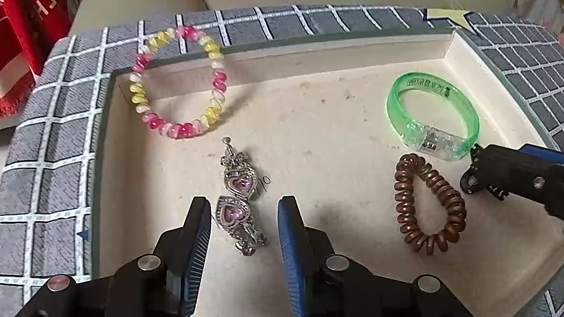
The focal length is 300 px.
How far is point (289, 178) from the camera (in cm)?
16.8
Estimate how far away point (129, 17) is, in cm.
40.4
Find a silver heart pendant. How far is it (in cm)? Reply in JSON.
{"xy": [240, 181], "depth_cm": 16.2}
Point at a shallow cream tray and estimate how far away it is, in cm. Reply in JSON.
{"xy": [305, 107], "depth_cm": 20.3}
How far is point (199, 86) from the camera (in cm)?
21.1
